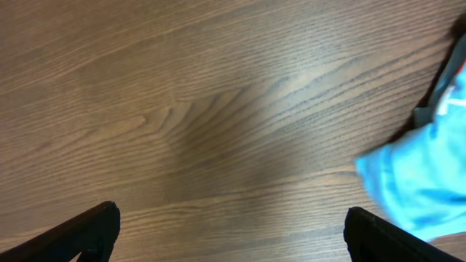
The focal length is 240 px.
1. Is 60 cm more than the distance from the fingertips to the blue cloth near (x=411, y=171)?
yep
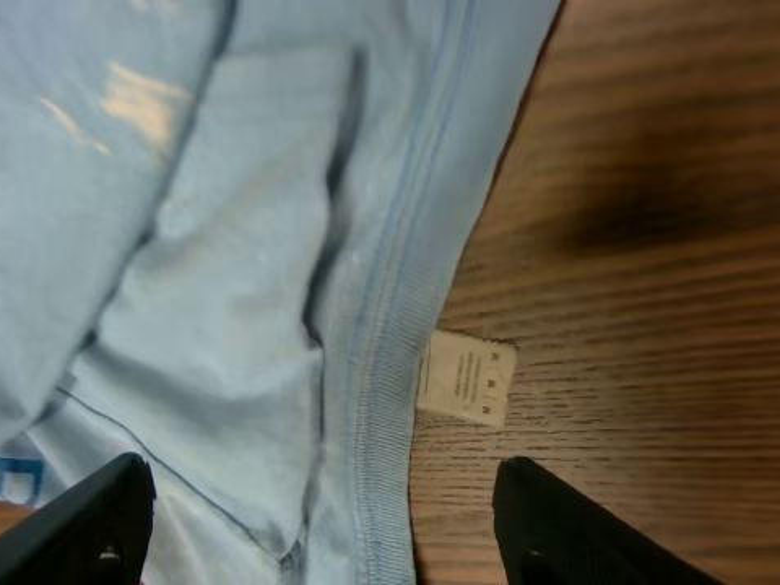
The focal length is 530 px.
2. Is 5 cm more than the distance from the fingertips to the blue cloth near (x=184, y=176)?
nope
